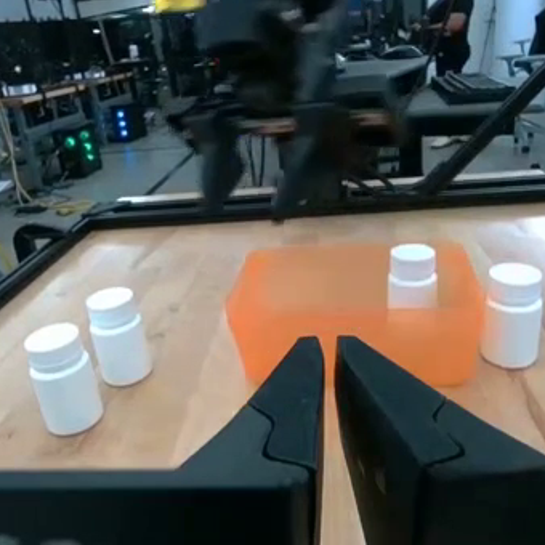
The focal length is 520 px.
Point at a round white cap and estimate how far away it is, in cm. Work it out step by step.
Location: (515, 279)
Edges: (489, 284), (540, 284)
Size in the image = 540 - 489 = 51 px
Real size ~ 3.4 cm
Distance from the camera = focal length * real size / size in the image = 520 * 3.4 / 51 = 34.7 cm
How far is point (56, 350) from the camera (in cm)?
34.0
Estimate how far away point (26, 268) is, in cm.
62.9
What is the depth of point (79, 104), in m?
4.520
